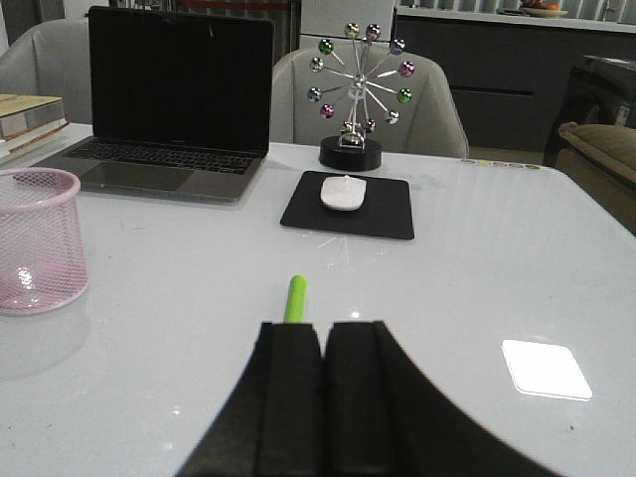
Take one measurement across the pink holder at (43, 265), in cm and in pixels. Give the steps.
Real size ≈ 12.7 cm
Edge pixels: (44, 168), (44, 310)
Apparent size = 310 − 168 = 142 px
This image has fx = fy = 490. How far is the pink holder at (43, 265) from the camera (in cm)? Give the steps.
Distance = focal length × real size ÷ apparent size = 490 × 12.7 ÷ 142 = 43.8 cm
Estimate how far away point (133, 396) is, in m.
0.337
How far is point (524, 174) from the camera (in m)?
0.841
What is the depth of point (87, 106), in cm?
119.6
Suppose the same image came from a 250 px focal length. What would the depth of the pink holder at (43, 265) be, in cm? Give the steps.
Distance = focal length × real size ÷ apparent size = 250 × 12.7 ÷ 142 = 22.4 cm
